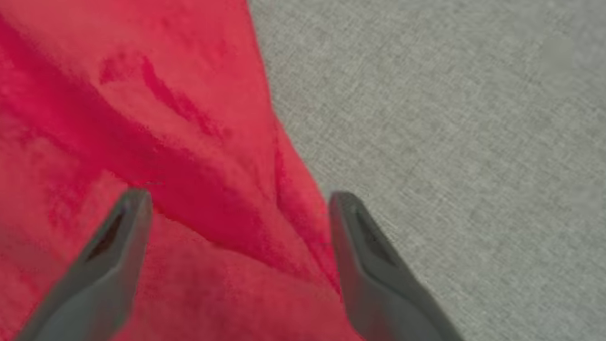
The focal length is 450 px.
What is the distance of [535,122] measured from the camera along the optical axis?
19.6 centimetres

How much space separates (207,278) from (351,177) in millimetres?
68

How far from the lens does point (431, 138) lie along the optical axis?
0.189m

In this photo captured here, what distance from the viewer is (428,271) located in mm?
178

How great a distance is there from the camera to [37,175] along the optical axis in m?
0.153

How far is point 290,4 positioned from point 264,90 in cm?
4.9

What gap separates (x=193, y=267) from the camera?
15.3 centimetres

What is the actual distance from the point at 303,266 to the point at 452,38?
0.117 meters

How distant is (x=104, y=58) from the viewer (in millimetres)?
153

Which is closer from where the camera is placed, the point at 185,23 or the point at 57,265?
the point at 57,265

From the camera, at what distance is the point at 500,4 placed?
208mm

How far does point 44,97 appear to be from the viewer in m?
0.159

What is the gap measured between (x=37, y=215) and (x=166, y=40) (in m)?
0.082

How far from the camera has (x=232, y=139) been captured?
6.20 inches

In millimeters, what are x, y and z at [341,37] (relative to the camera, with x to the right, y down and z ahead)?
(16, -56, 194)

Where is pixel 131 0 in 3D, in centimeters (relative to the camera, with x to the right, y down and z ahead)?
(-6.9, -6.9, 17.1)

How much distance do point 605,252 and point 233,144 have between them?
14.7 cm

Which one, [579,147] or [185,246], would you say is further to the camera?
[579,147]

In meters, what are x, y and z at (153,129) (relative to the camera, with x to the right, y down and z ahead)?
(-0.052, -0.014, 0.150)

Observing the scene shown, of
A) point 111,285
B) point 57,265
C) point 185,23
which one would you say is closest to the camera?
point 111,285

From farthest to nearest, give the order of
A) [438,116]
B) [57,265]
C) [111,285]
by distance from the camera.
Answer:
[438,116] → [57,265] → [111,285]

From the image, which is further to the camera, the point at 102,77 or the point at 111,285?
the point at 102,77

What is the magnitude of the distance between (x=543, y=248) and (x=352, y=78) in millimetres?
97
